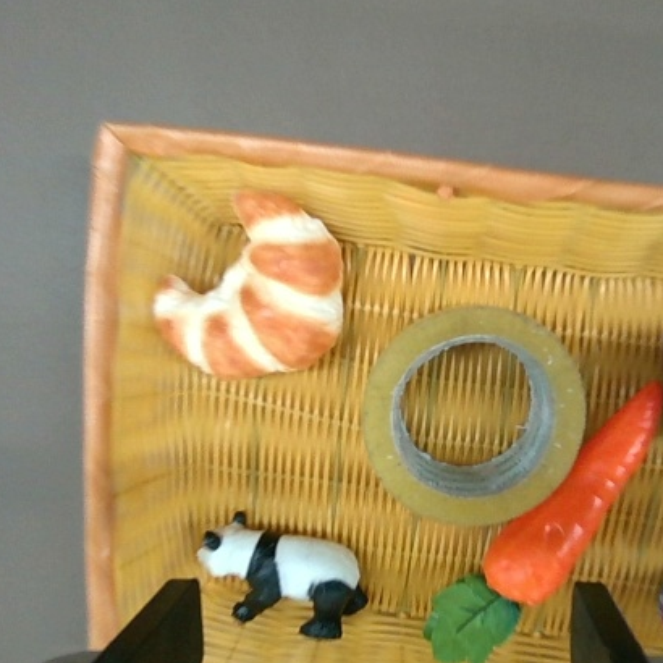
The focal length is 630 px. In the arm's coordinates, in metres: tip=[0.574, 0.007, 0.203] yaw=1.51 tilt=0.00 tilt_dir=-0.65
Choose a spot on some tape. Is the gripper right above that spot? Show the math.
Tape: at (384, 411)
Where the gripper would land: (406, 479)
Offset right in the image ≈ -0.010 m
Offset up in the image ≈ 0.034 m
Image right, in the arm's axes = (cos(yaw), sin(yaw)) = (cos(1.51), sin(1.51)) = (0.061, 0.998)
Image up, in the arm's axes = (-sin(yaw), cos(yaw)) = (-0.998, 0.061)
Move = offset right · image right + offset up · image up = -0.010 · (0.061, 0.998) + 0.034 · (-0.998, 0.061) = (-0.035, -0.008) m
New position = tip + move = (0.574, 0.007) + (-0.035, -0.008) = (0.539, -0.001) m
Length of the move = √((-0.035)² + (-0.008)²) = 0.036 m
Lined up (within 0.02 m)? 0.036 ≥ 0.02, so no
